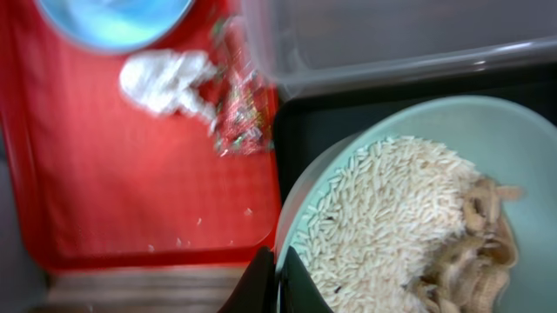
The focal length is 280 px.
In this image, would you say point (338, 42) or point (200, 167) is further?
point (200, 167)

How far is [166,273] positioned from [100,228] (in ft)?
0.295

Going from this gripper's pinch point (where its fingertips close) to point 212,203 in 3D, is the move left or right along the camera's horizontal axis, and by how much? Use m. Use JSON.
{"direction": "left", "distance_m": 0.064}

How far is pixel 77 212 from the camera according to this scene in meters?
0.315

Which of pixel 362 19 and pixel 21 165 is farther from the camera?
pixel 21 165

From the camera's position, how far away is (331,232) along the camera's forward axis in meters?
0.111

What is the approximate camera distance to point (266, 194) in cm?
27.9

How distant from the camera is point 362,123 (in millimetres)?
258

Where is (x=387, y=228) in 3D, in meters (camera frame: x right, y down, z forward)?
(0.047, 0.031, 0.119)

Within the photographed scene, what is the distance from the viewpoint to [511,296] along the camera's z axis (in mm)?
117

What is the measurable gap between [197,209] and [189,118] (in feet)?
0.309

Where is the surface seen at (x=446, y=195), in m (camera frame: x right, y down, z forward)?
(0.074, 0.017, 0.122)

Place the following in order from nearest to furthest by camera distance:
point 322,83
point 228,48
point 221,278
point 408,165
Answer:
1. point 408,165
2. point 322,83
3. point 228,48
4. point 221,278

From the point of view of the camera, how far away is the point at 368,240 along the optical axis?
0.382 feet

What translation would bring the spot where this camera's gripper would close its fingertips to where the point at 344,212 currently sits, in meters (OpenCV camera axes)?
(0.027, -0.012, 0.017)

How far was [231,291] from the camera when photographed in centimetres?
29.6

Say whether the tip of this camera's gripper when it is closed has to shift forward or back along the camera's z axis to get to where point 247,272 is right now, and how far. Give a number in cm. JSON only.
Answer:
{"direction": "back", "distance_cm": 2.2}

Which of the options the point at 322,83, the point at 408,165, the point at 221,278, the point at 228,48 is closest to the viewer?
the point at 408,165

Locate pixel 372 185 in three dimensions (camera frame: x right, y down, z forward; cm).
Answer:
(3.9, 1.2, 11.5)

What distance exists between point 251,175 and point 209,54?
12.6 centimetres

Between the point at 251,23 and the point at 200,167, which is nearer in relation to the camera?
the point at 251,23

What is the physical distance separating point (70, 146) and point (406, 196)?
0.343m

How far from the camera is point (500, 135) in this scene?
0.108 m

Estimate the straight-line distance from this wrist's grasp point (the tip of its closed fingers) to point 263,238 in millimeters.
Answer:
194

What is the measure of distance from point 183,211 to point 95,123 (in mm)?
137

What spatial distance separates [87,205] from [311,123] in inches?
10.31

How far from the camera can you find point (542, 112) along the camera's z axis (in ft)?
0.769
